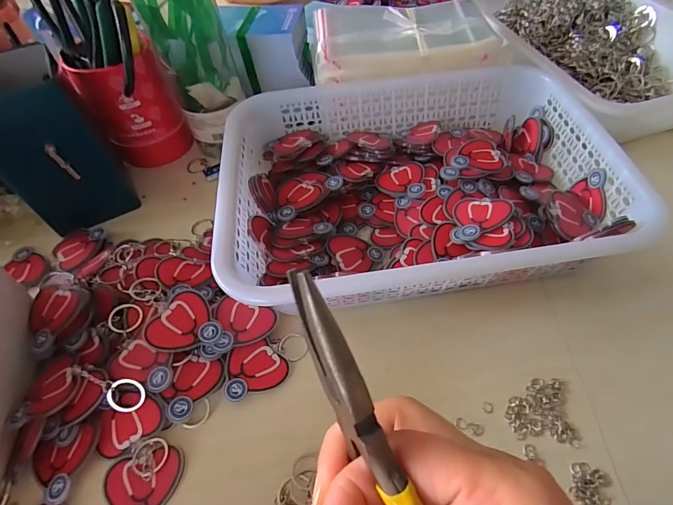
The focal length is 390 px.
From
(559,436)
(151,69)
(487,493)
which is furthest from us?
(151,69)

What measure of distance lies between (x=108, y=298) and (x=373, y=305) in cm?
22.5

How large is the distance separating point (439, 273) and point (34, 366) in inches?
12.76

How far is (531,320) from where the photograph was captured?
0.328 meters

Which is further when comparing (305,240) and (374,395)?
(305,240)

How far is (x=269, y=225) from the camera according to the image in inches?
15.36

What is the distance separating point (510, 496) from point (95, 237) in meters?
0.442

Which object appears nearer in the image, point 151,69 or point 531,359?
point 531,359

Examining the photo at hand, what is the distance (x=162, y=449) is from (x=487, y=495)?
27.2 cm

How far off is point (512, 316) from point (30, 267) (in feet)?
1.520

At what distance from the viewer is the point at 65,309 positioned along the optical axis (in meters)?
0.326

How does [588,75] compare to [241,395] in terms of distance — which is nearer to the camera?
[241,395]

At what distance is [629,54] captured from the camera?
49.8 cm

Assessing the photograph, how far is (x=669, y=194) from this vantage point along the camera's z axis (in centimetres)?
40.4

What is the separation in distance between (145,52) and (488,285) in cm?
42.2

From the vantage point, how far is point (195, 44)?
0.423 meters

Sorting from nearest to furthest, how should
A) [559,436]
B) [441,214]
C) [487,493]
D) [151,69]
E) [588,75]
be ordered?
1. [487,493]
2. [559,436]
3. [441,214]
4. [151,69]
5. [588,75]

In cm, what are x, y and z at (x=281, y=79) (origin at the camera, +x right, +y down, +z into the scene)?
(-6.5, -21.2, 48.9)

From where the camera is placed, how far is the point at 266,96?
0.425 meters

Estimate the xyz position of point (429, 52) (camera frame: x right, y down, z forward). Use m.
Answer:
(0.103, -0.218, 0.419)

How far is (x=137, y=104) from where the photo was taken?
1.456 ft

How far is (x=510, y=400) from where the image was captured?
0.292 meters

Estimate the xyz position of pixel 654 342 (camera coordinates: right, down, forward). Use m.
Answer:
(0.281, 0.079, 0.320)
